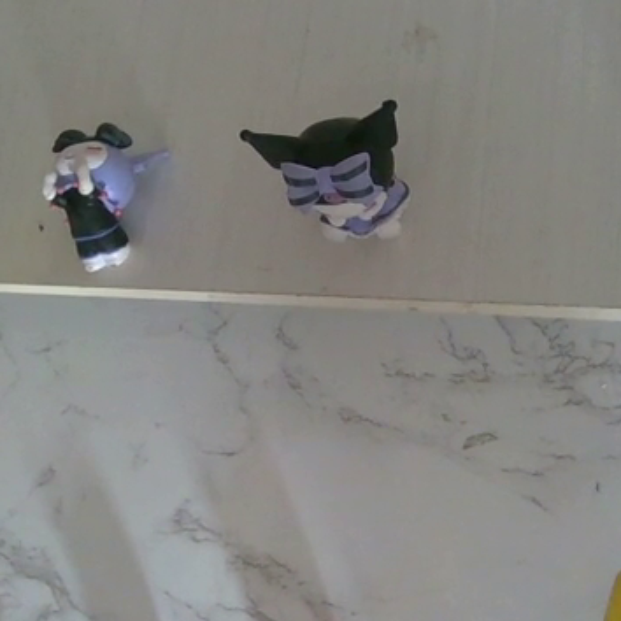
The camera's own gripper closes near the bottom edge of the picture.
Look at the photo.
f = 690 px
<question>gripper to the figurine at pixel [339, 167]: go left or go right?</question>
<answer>Right</answer>
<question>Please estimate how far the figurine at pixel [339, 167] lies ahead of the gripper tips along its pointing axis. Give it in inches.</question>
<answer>6.0 in</answer>
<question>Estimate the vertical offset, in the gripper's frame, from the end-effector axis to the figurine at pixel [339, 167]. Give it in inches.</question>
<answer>Up: 1.1 in</answer>
